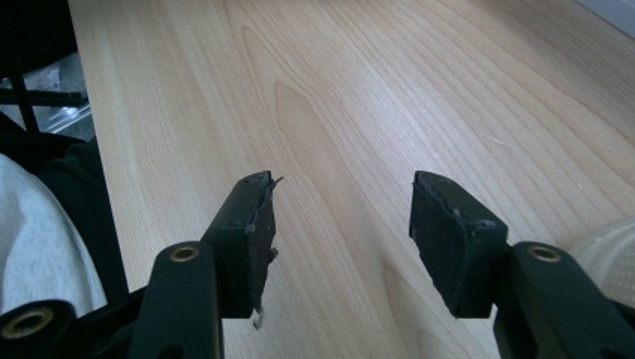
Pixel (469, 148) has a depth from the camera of 164 mm.
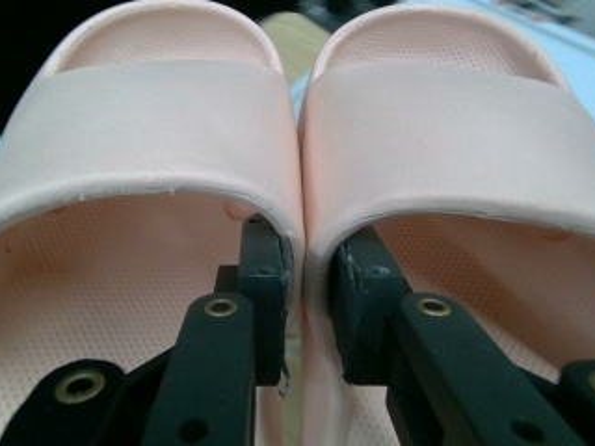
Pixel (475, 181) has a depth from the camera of 86 mm.
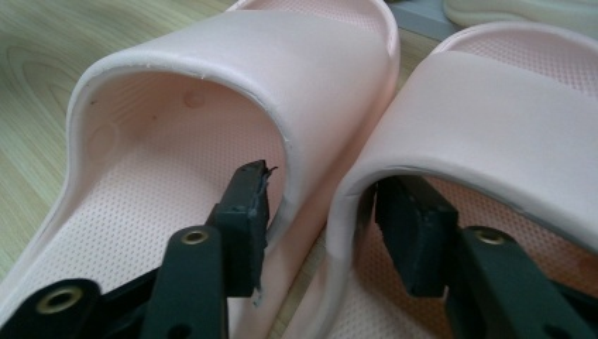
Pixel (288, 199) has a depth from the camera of 88 mm.
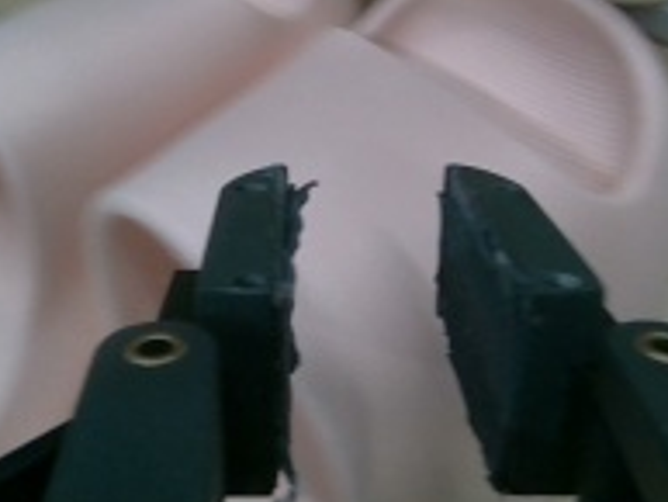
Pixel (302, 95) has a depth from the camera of 167 mm.
